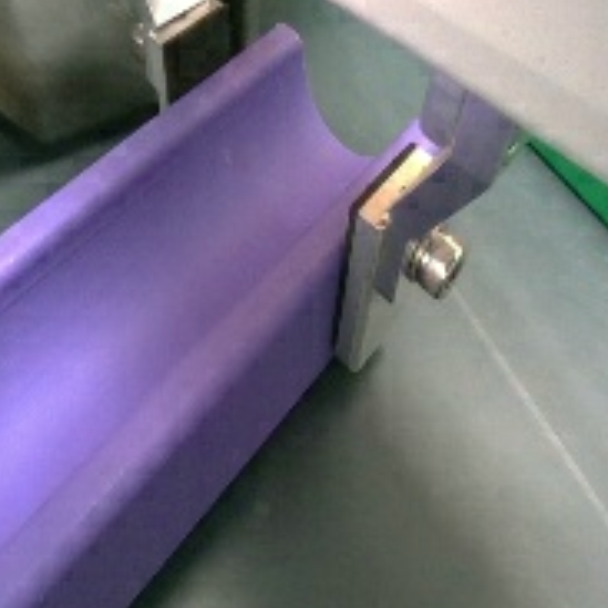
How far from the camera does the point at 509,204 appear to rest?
0.599ft

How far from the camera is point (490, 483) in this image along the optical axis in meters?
0.134

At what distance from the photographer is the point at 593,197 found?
18.2cm

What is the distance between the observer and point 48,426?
0.117 m

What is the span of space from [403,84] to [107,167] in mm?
123

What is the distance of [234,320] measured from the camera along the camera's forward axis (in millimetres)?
114

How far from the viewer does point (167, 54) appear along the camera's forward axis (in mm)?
148

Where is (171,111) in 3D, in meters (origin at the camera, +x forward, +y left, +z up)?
(0.149, 0.039, 0.042)

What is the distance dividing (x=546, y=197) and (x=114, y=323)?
5.71 inches

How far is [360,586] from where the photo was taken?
119mm

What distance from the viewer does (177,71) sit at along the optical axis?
15.3 cm

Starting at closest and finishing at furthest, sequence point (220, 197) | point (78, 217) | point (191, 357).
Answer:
1. point (191, 357)
2. point (78, 217)
3. point (220, 197)

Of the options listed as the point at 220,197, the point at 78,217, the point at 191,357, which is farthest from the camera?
the point at 220,197

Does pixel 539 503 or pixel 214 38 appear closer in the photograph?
pixel 539 503

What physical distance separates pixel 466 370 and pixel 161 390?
3.44 inches

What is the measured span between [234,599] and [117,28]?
6.71 inches

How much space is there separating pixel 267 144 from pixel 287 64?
2.0cm

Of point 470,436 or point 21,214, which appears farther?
point 21,214

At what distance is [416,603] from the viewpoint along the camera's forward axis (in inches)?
4.64

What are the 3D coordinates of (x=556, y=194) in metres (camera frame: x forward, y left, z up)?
(0.187, -0.085, 0.028)

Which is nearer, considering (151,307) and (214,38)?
(151,307)

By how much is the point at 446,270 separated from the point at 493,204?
7.0 cm

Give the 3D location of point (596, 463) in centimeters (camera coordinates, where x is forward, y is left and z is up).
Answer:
(14.0, -7.5, -3.1)
